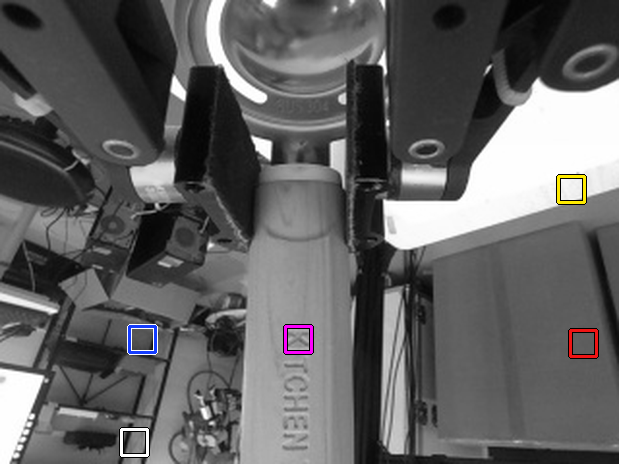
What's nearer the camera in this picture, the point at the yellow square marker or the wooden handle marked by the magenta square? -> wooden handle marked by the magenta square
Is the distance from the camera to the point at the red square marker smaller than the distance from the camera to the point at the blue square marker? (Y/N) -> Y
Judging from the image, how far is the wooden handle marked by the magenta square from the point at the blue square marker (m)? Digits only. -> 3.14
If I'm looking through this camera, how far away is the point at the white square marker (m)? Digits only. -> 2.73
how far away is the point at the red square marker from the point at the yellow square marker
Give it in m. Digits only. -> 1.29
